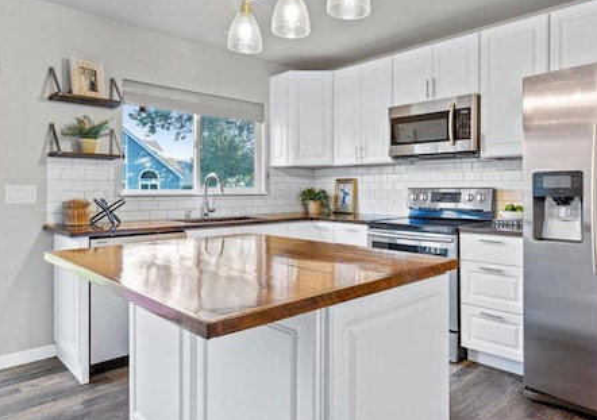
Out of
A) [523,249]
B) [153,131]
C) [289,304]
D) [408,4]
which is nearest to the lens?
[289,304]

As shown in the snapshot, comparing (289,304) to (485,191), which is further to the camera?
(485,191)

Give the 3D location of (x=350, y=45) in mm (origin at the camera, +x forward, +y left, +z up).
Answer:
(3952, -463, 1451)

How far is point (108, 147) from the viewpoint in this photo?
3529mm

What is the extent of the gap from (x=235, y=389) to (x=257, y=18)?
8.98 feet

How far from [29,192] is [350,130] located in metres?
2.51

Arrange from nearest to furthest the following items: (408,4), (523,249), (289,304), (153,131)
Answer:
(289,304), (523,249), (408,4), (153,131)

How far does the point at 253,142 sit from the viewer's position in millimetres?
4483

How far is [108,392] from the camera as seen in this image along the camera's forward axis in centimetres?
269

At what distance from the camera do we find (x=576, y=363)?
87.1 inches

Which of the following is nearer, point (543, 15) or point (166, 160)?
point (543, 15)

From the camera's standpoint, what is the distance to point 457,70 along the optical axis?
326 cm

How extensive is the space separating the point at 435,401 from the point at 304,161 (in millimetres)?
2955

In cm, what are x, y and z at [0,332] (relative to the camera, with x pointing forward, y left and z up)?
(311, 191, -79)

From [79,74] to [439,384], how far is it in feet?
9.94

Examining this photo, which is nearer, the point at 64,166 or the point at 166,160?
the point at 64,166

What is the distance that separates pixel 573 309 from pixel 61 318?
310cm

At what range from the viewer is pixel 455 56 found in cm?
326

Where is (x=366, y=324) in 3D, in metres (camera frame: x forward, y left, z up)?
(1.29, -0.20, -0.33)

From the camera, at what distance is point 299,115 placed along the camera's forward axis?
424cm

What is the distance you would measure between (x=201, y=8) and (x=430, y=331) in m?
2.74

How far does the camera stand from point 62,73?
3.31 m

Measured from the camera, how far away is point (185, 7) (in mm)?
3209
